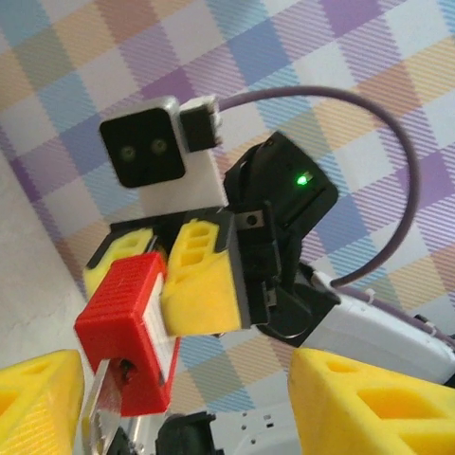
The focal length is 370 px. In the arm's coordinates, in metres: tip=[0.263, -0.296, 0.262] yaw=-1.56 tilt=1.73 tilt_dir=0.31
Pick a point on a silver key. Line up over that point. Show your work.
Silver key: at (100, 403)
Spot straight below the gripper: (100, 413)
Error right in the image ~ -0.001 m
Error up in the image ~ 0.004 m
Image right, in the arm's axes = (cos(yaw), sin(yaw)) = (cos(-1.56), sin(-1.56)) = (0.011, -1.000)
Image up, in the arm's axes = (-sin(yaw), cos(yaw)) = (1.000, 0.011)
Move = error right * image right + error up * image up = -0.001 * (0.011, -1.000) + 0.004 * (1.000, 0.011) = (0.004, 0.001) m
Goal = tip + move = (0.263, -0.296) + (0.004, 0.001) = (0.267, -0.295) m
Length of the move = sqrt(0.004**2 + 0.001**2) = 0.004 m
Lined up already (within 0.02 m)? 0.004 < 0.02, so yes
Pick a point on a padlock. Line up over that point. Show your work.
Padlock: at (126, 323)
Spot straight below the gripper: (100, 413)
Error right in the image ~ -0.014 m, after correcting for the viewing angle (in raw pixels, the point is right of the landing spot)
Error up in the image ~ 0.016 m
Image right, in the arm's axes = (cos(yaw), sin(yaw)) = (cos(-1.56), sin(-1.56)) = (0.011, -1.000)
Image up, in the arm's axes = (-sin(yaw), cos(yaw)) = (1.000, 0.011)
Move = error right * image right + error up * image up = -0.014 * (0.011, -1.000) + 0.016 * (1.000, 0.011) = (0.016, 0.014) m
Goal = tip + move = (0.263, -0.296) + (0.016, 0.014) = (0.279, -0.282) m
Length of the move = sqrt(0.016**2 + 0.014**2) = 0.021 m
Lined up already (within 0.02 m)? 0.021 >= 0.02, so no
